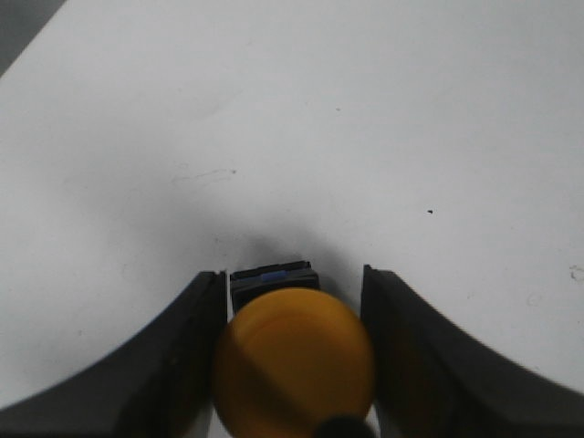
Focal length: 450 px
is pixel 67,418 closer than 10 centimeters to the camera
Return a boolean.
true
is pixel 553,399 closer than 4 centimeters to the camera
Return a boolean.
false
is pixel 335,379 closer than 4 centimeters to the camera
Return a boolean.
false
is pixel 355,135 closer than 46 centimeters to the camera
Return a boolean.
true
